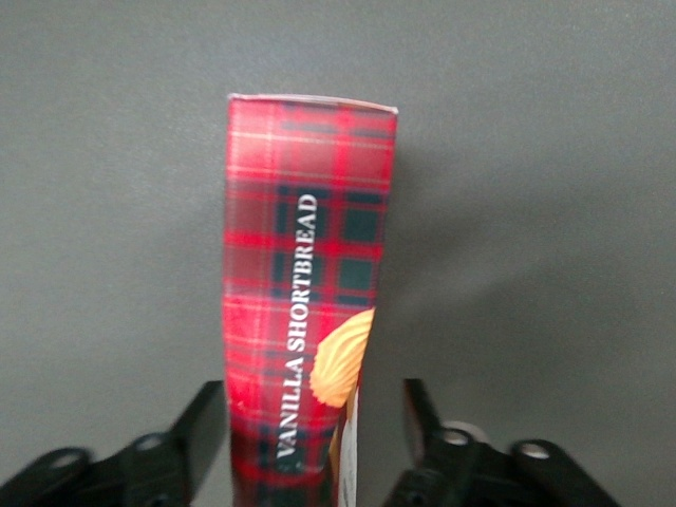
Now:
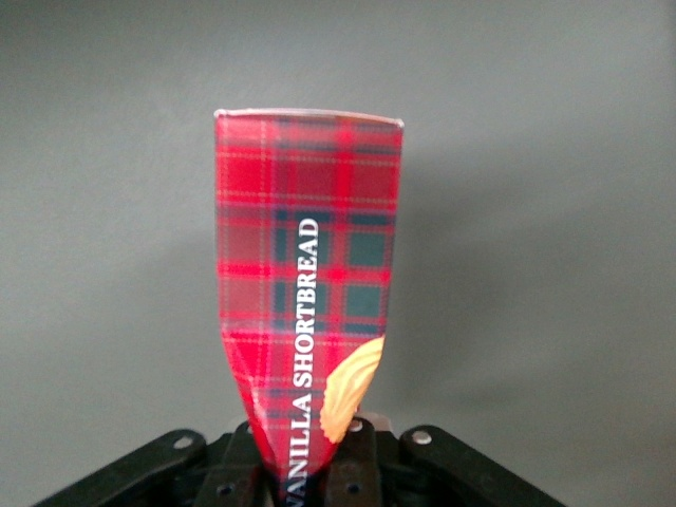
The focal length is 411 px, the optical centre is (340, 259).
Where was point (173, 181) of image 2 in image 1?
[78, 92]
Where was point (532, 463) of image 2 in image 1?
out of view
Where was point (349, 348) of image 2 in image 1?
moved
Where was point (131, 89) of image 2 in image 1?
out of view
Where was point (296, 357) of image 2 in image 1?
moved
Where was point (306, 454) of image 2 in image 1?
moved
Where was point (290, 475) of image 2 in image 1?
moved
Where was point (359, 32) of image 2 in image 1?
out of view
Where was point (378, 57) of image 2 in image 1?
out of view
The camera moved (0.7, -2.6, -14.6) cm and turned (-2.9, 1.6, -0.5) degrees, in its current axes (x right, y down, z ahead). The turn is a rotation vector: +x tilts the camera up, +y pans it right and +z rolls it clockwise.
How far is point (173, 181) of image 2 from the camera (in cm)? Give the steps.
Same point in image 1: (78, 92)
Lens distortion: small
Without the rotation = (78, 92) rotated by (2.9, -1.6, 0.5) degrees = (57, 61)
Disparity in y = 61 - 181 = -120 px
Pixels from centre = 61 - 259 = -198 px
Depth = (focal length · move down - pixels from centre · move ahead) / disparity = (411 · (-2.6) - (-198) · (-14.6)) / (-120) = (-1068.6 - 2890.8) / (-120) = -3959.4 / (-120) = 33.0 cm
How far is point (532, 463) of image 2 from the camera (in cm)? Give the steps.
Same point in image 1: out of view, so can't triangulate
Depth ≈ 39.3 cm
